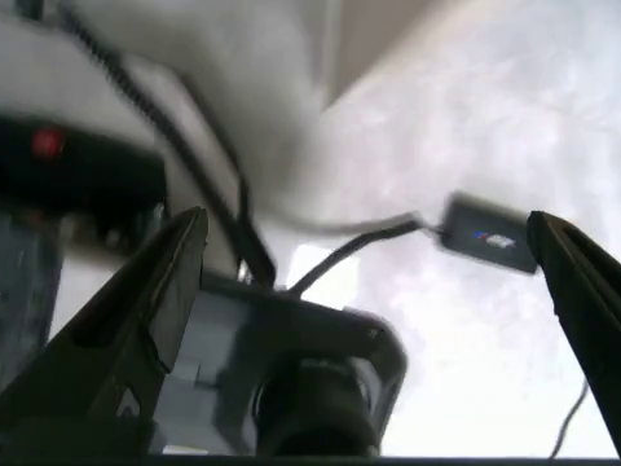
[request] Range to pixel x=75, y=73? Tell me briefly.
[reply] Roughly 49.2 centimeters from the viewpoint.
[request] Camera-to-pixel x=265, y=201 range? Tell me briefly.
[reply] Around 80.5 centimeters.
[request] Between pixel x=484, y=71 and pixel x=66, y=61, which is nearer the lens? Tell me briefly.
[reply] Should be pixel x=66, y=61.
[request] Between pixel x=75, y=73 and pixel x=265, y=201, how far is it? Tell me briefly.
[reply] About 38.1 centimeters, straight-line.
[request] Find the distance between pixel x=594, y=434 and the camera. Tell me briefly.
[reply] 87.1 centimeters.
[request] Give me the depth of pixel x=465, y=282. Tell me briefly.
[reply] Somewhere near 83.1 centimeters.
